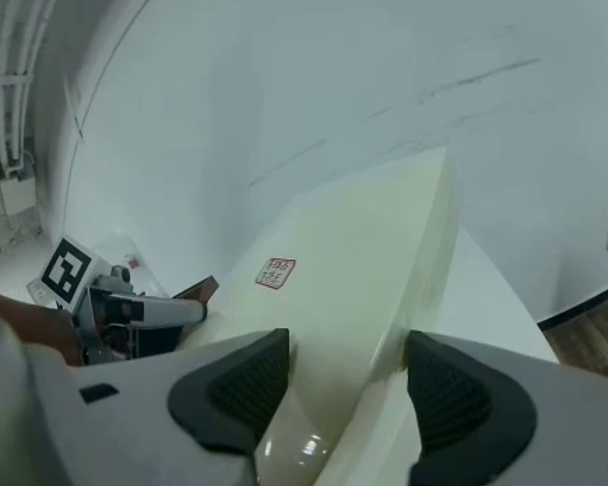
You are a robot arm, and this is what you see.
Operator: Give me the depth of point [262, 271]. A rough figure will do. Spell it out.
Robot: eighteen centimetres
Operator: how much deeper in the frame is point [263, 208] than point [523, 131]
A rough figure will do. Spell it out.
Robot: forty-three centimetres
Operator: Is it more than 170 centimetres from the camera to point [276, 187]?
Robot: no
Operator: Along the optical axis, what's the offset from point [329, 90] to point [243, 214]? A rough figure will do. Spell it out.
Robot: thirty centimetres
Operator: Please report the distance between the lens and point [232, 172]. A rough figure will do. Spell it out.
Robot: seventy-six centimetres
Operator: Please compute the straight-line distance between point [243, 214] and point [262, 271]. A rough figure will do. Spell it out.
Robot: sixty-nine centimetres
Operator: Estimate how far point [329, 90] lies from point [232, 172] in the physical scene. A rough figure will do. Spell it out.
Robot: forty-four centimetres
